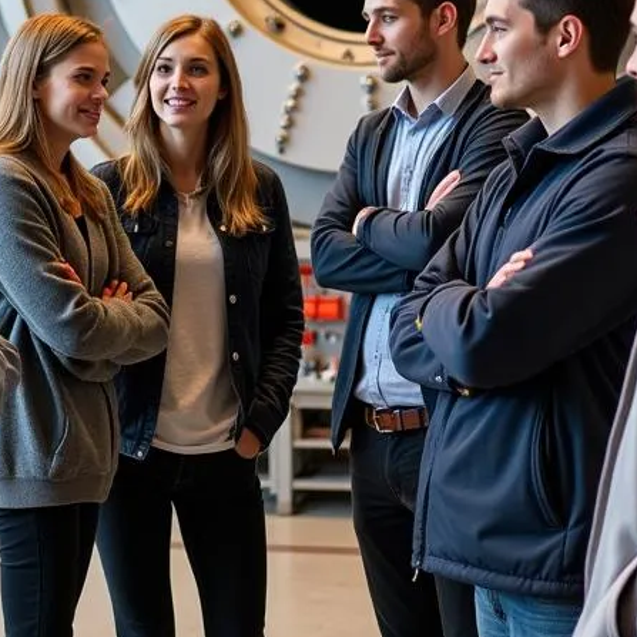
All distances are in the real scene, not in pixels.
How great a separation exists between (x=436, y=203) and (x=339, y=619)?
1742 mm

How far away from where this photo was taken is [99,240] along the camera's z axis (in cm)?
272

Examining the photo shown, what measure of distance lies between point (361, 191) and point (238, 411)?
44cm

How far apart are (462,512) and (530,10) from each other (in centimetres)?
64

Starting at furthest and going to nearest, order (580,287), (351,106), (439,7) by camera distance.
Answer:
(351,106) > (439,7) > (580,287)

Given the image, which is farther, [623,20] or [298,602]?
[298,602]

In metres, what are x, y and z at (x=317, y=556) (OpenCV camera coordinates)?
(-0.01, 0.63, 4.65)

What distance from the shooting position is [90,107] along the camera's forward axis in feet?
8.79

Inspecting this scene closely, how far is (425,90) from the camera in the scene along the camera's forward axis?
113 inches

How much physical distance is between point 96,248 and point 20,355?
224 millimetres

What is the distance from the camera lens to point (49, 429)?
262cm

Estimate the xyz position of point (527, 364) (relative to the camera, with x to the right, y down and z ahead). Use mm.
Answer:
(247, 53, 2048)

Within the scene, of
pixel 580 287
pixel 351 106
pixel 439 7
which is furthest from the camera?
pixel 351 106

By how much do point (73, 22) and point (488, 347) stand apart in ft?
3.46

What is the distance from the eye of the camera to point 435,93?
288 cm

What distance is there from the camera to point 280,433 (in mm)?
4828

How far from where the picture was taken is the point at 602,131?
2111mm

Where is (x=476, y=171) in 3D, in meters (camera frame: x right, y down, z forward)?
(0.25, -0.23, 2.73)

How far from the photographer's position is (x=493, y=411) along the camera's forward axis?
2.13 meters

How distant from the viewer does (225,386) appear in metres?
2.90

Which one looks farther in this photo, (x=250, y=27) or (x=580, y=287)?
(x=250, y=27)

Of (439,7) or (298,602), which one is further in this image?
(298,602)

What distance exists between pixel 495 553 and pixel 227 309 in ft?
3.15
